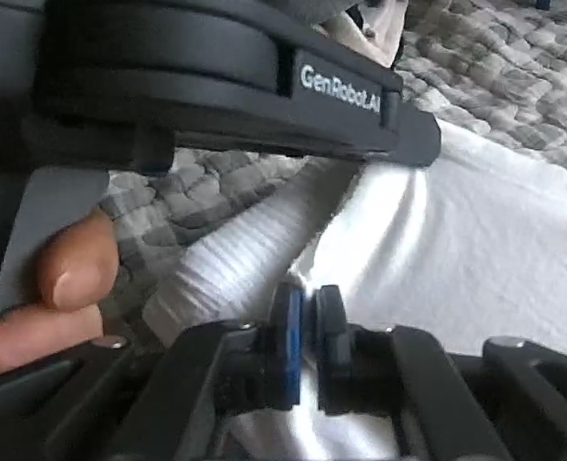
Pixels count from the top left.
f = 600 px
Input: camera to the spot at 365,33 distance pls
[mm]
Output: roughly 259 mm
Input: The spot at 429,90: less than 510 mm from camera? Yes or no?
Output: yes
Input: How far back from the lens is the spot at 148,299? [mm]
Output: roughly 190 mm
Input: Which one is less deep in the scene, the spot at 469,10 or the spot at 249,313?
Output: the spot at 249,313
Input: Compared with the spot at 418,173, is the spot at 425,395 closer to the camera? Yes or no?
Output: yes
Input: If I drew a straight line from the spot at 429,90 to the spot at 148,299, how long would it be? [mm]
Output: roughly 180 mm
